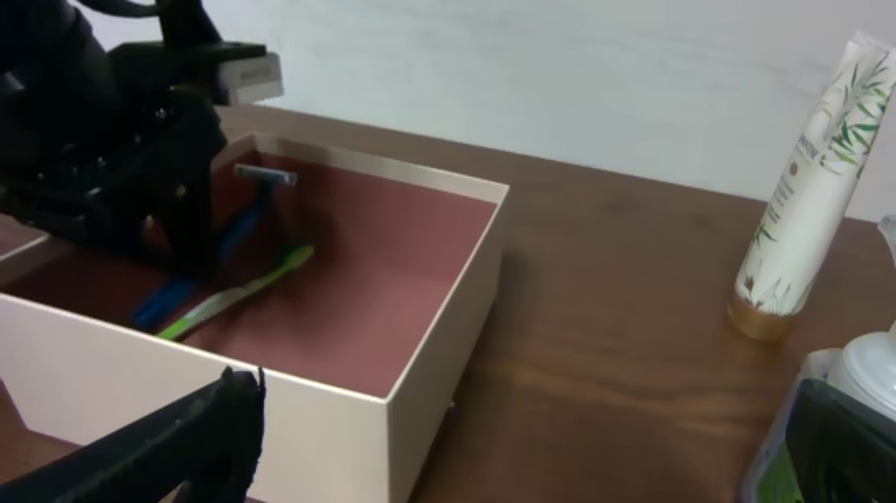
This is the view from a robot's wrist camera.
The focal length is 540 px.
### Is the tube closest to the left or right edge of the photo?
right

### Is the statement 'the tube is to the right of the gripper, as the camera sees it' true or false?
true

